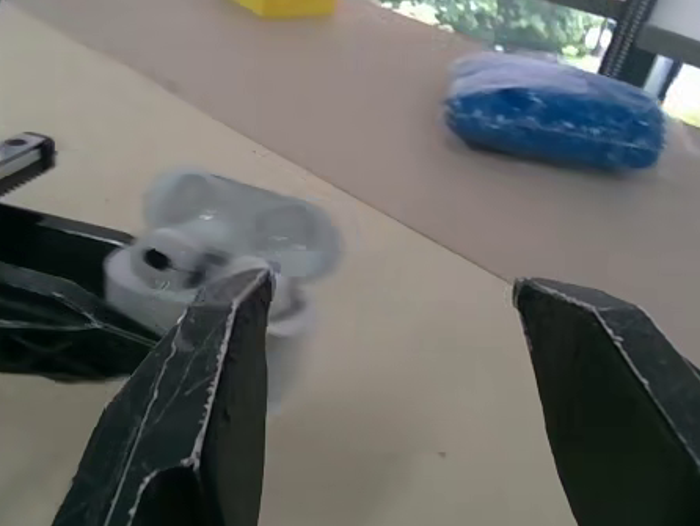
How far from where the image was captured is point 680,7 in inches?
25.93

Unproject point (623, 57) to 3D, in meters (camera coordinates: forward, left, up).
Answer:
(0.689, -0.317, 0.238)

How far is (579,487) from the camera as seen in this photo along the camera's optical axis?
8.1 cm

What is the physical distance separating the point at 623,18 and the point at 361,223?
517mm

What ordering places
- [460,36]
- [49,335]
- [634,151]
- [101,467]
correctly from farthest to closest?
[460,36] > [634,151] > [49,335] > [101,467]

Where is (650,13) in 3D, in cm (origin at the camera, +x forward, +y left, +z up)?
(67.0, -34.1, 28.3)

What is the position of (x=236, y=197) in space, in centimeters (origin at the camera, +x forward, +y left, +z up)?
(16.0, 3.0, 1.7)

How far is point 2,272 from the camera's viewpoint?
0.142 meters

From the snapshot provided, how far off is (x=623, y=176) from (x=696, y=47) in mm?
324

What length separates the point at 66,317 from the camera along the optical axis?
134 millimetres

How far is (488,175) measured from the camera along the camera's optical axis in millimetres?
422

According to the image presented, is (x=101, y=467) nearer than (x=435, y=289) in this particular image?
Yes

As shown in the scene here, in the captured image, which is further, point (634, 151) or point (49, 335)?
point (634, 151)

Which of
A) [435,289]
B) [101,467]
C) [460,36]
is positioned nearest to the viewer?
[101,467]

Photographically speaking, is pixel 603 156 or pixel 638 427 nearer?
pixel 638 427

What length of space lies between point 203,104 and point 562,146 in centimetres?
25.7

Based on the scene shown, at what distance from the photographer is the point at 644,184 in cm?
44.9

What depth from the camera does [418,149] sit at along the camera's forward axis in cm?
43.4

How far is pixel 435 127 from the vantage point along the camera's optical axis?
1.529 ft

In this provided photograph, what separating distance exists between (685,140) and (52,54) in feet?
1.766

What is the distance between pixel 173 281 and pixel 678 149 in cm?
50.0

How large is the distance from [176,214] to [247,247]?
0.79 inches

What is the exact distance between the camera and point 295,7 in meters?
0.634
